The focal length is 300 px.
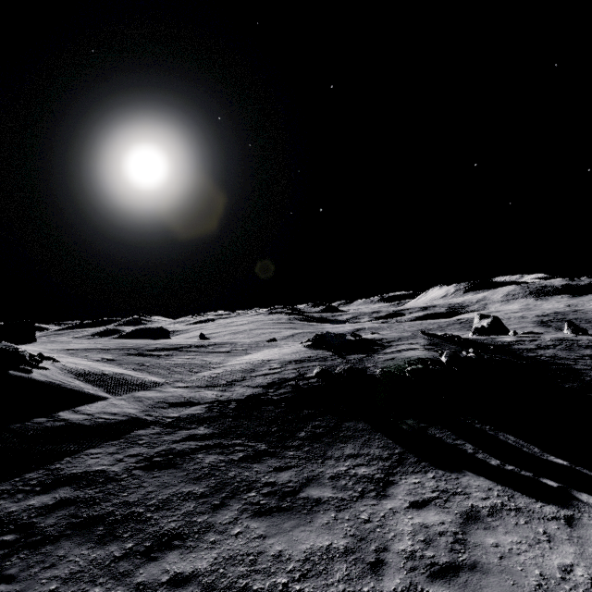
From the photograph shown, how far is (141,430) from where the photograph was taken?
12.0 m

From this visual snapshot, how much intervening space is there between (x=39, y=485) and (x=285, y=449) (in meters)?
7.28

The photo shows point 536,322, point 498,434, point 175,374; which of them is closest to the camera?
point 498,434

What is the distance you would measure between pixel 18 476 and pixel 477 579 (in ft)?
39.3

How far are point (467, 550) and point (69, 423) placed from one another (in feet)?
44.6

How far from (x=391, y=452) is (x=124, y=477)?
27.9 ft

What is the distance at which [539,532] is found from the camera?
663 centimetres

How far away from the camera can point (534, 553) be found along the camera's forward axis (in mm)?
6109

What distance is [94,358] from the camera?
2291cm

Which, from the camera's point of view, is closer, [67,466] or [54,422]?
[67,466]

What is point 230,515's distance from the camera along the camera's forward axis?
298 inches

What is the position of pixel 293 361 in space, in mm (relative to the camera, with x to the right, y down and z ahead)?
(-162, 4558, 20688)

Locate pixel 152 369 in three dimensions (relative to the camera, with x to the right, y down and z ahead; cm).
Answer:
(-1011, 517, 2080)

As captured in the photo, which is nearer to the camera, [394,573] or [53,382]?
[394,573]

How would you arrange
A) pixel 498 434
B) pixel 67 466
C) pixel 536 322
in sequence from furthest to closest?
pixel 536 322
pixel 498 434
pixel 67 466

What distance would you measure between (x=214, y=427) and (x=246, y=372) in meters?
7.18

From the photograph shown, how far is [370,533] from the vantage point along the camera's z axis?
690 cm

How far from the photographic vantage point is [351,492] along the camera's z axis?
8352 mm

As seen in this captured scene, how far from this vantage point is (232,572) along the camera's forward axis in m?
5.99

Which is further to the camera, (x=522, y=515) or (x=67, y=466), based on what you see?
(x=67, y=466)

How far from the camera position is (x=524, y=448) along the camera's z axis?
998 cm

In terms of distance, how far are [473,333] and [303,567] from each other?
4271cm

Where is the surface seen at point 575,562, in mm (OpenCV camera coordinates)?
(5524, 5269, 5844)
